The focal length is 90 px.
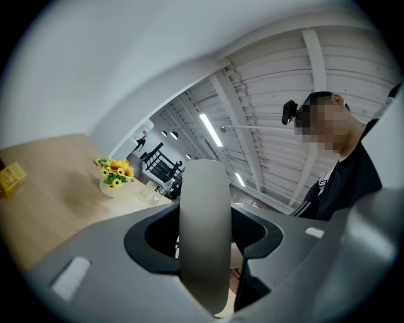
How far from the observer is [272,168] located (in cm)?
284.3

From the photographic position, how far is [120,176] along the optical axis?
347 mm

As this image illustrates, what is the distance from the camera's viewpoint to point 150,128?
1629 millimetres

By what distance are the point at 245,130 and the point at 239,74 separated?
51.70 inches

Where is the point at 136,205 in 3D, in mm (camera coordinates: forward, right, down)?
(464, -396, 267)

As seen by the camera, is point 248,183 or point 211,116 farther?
point 248,183

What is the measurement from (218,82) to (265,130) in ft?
5.049

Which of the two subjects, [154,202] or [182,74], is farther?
[182,74]

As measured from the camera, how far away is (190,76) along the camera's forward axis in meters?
1.013

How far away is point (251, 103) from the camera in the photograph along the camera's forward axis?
5.787ft

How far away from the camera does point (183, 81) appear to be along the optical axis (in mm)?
994

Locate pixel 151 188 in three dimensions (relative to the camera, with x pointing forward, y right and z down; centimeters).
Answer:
(67.0, -40.3, 22.4)

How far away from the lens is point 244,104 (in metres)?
1.915

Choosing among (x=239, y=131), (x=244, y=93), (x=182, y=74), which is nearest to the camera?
(x=182, y=74)

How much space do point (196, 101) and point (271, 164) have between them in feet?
10.729

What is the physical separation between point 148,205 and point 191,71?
1.559 m

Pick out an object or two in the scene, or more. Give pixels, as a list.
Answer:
- handset (203,234)

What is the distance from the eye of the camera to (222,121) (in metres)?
2.921
